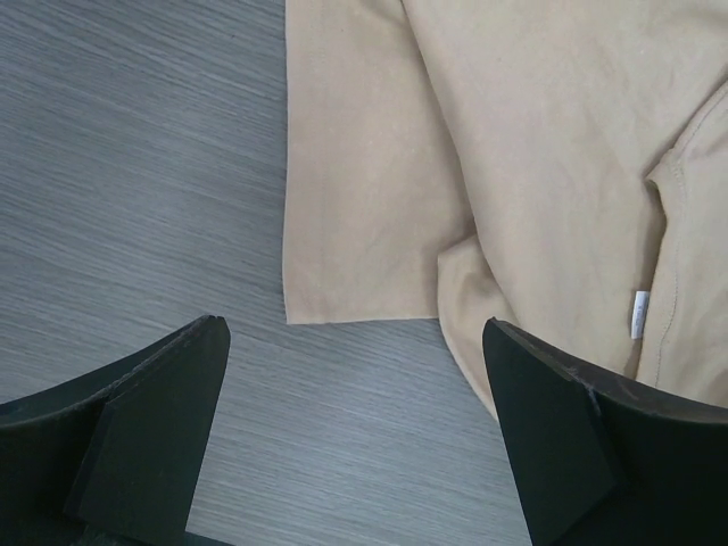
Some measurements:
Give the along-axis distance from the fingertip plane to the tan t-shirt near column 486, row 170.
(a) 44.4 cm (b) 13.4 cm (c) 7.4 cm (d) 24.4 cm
b

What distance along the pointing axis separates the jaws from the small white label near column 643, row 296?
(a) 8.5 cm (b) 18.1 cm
a

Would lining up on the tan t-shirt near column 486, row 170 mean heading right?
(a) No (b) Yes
b

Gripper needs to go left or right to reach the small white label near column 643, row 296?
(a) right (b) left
a

